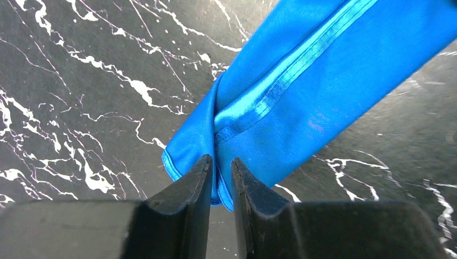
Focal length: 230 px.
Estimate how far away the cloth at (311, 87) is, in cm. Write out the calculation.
Actual size ~ 9.1 cm
Opposite edges: (261, 25), (345, 128)
Size in pixels = sqrt((345 - 261)**2 + (128 - 25)**2) = 133 px
Depth = focal length * actual size / size in pixels = 230 * 9.1 / 133 = 15.7 cm
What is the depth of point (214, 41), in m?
0.18
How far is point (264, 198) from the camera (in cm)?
8.0
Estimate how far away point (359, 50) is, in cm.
14.2
